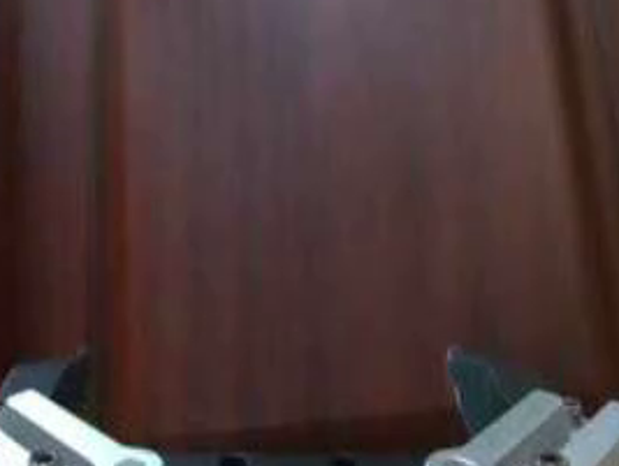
Along the viewing direction, how far away is the spot at pixel (529, 158)? (Unit: centimeters) Round it.
Answer: 53 centimetres
Camera-to-spot at pixel (522, 5) range? (Unit: centimeters) Round it.
Answer: 55 centimetres
Tell me the distance from the camera to the spot at pixel (302, 242). (Unit: centimeters) Round it.
Answer: 59 centimetres
how far away is the spot at pixel (207, 297) from the camera in this shot
(Unit: centimeters) Round it.
Answer: 61 centimetres
What is the distance between the camera and the spot at pixel (383, 96)? (Unit: centimeters) Round it.
Answer: 58 centimetres
Any idea how far the spot at pixel (207, 297) is from the spot at pixel (522, 5)? (Unit: centimeters) Round it.
Answer: 29 centimetres
